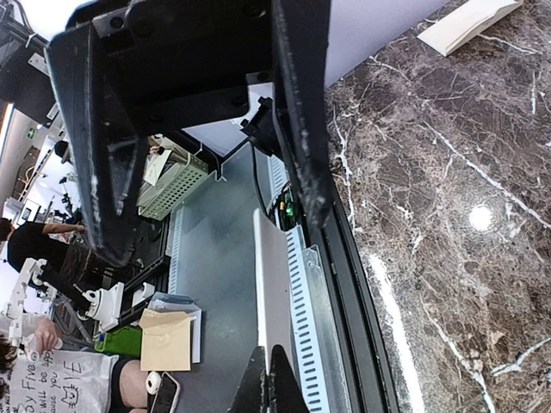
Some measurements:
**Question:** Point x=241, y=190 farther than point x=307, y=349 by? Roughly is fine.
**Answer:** about 12 inches

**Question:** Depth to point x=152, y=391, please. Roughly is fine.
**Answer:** about 21 inches

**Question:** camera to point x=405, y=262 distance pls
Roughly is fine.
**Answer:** about 13 inches

